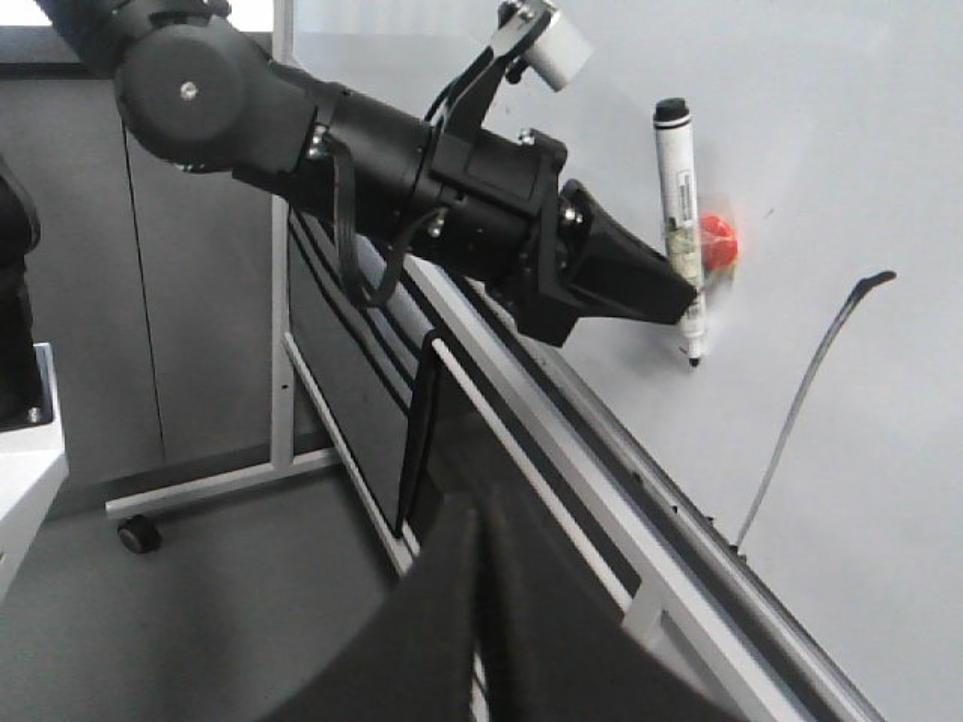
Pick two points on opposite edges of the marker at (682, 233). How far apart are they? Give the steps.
Real span ~ 13.0 cm
Endpoints: (671, 100), (694, 366)
Span in pixels = sqrt((694 - 671)**2 + (366 - 100)**2) = 267 px
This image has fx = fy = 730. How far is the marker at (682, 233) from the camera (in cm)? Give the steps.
Distance from the camera = focal length * real span / span in pixels = 730 * 13.0 / 267 = 35.5 cm
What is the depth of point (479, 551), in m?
0.091
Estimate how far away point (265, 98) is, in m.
0.275
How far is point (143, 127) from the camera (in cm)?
26.7
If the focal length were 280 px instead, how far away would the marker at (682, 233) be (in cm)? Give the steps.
Distance from the camera = focal length * real span / span in pixels = 280 * 13.0 / 267 = 13.6 cm
